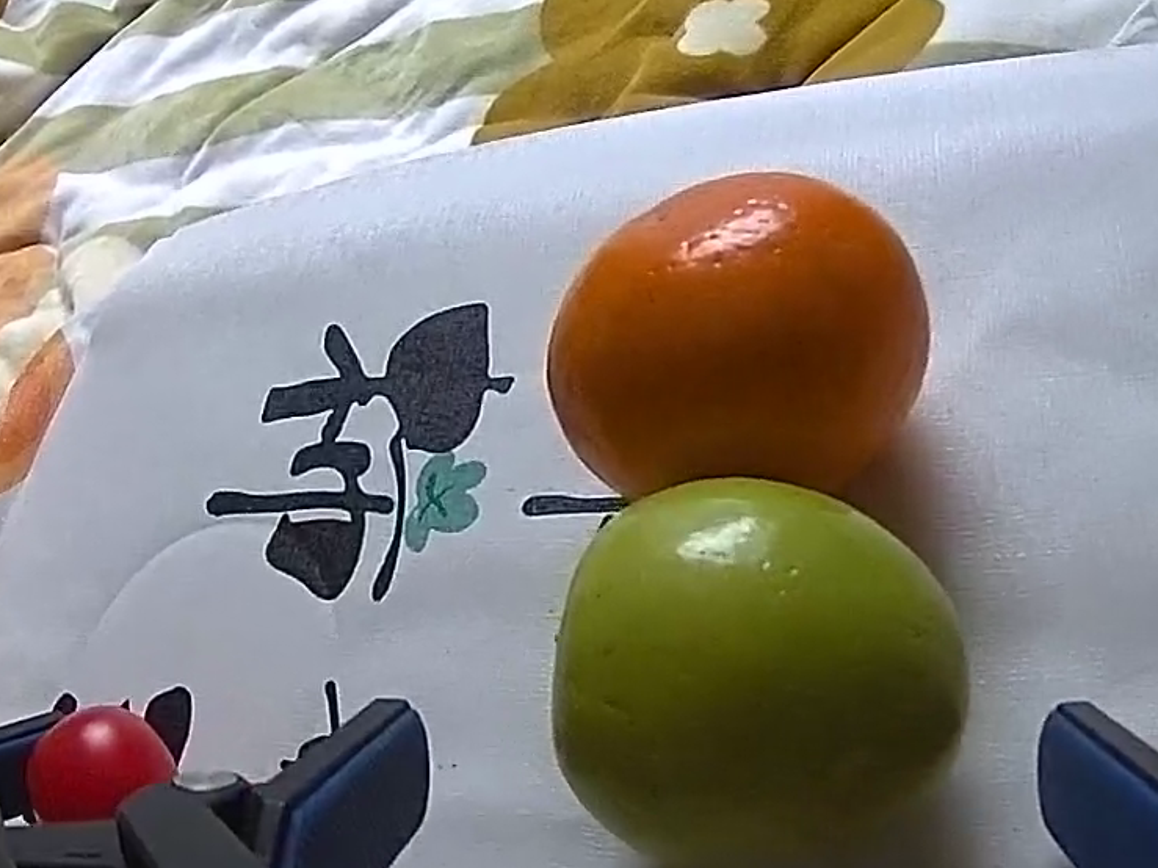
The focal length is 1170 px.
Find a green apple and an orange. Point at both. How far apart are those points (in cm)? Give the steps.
Green apple: pixel (757, 665), depth ≈ 14.2 cm
Orange: pixel (749, 325), depth ≈ 17.5 cm
Gap in the image plane ≈ 4.5 cm
Depth gap = 17.5 - 14.2 = 3.3 cm
Straight-line distance = √(gap in the image plane² + depth gap²) = √(4.5² + 3.3²) = 5.6 cm
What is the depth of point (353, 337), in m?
0.261
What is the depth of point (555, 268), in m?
0.255
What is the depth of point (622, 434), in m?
0.181
